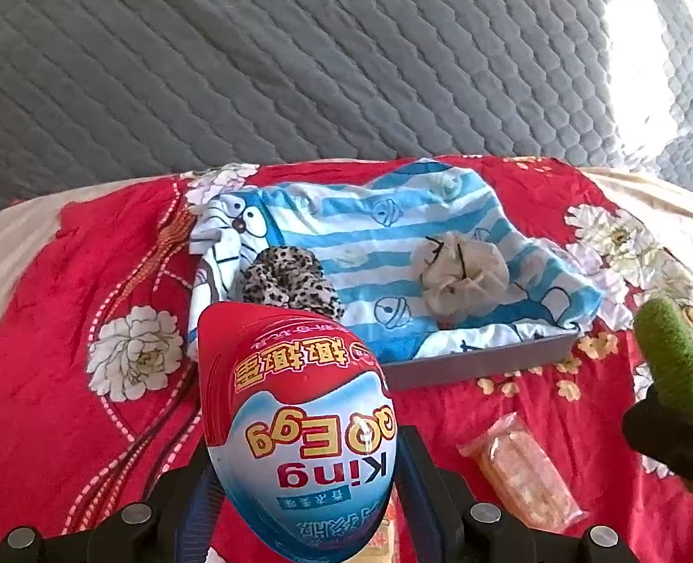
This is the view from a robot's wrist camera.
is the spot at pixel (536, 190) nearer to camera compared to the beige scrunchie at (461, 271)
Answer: No
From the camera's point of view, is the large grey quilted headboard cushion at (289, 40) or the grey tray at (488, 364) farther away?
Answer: The large grey quilted headboard cushion
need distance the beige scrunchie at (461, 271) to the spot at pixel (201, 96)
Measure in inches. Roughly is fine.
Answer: 19 inches
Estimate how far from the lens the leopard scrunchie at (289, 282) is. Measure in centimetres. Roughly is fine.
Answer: 34 centimetres
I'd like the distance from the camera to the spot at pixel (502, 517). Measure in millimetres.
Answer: 71 millimetres
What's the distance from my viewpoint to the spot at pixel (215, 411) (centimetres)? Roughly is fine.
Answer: 9 centimetres
